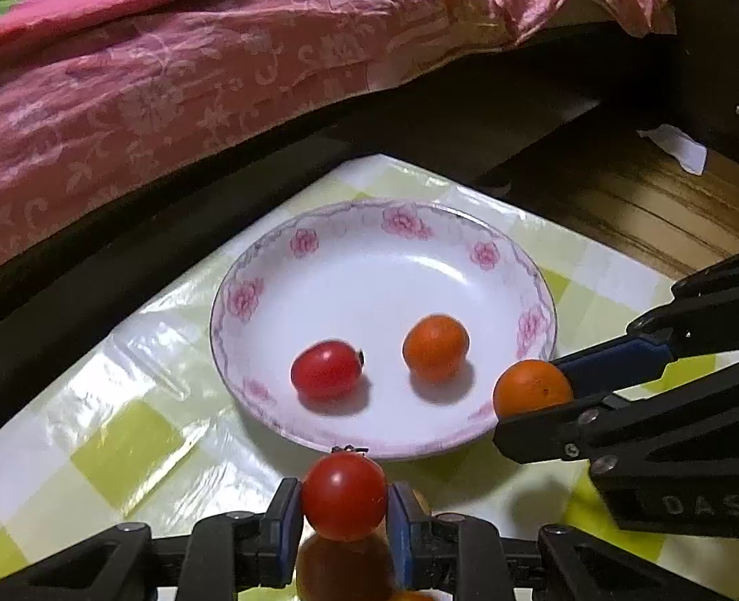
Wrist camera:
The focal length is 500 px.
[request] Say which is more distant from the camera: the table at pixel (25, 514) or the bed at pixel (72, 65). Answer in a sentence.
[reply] The bed is further.
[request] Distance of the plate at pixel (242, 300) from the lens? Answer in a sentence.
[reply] The camera is 0.277 metres from the plate at pixel (242, 300).
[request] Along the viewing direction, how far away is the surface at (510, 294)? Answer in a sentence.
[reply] It's 0.281 metres away.
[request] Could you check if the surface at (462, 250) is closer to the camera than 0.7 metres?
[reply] yes
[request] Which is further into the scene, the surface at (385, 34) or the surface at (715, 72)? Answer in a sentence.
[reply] I think the surface at (715, 72).
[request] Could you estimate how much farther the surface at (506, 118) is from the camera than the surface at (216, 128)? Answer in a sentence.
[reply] It's 0.266 metres deeper.
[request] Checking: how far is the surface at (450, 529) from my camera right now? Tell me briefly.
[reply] Depth: 0.104 metres.
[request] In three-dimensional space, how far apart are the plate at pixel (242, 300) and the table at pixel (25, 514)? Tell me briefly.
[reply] About 0.174 metres, straight-line.
